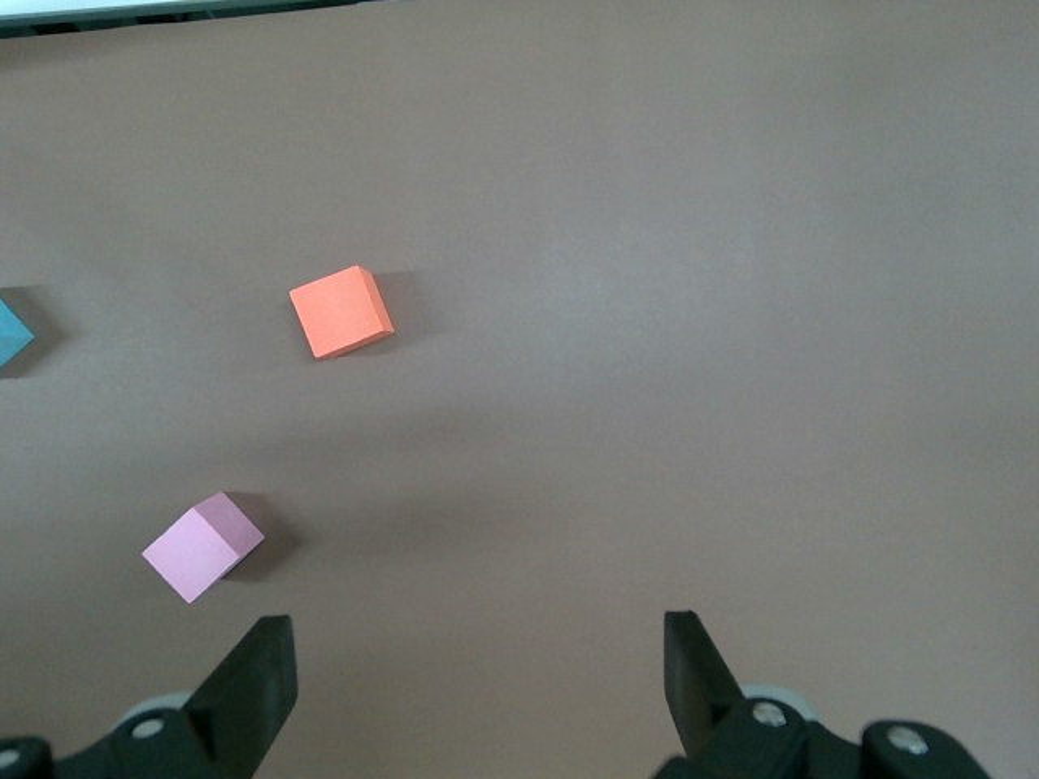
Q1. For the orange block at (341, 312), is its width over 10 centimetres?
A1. No

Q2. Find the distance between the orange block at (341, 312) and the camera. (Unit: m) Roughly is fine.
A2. 0.52 metres

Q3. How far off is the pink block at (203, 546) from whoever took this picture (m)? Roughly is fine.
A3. 0.52 metres

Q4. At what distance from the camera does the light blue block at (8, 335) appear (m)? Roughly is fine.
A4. 0.55 metres

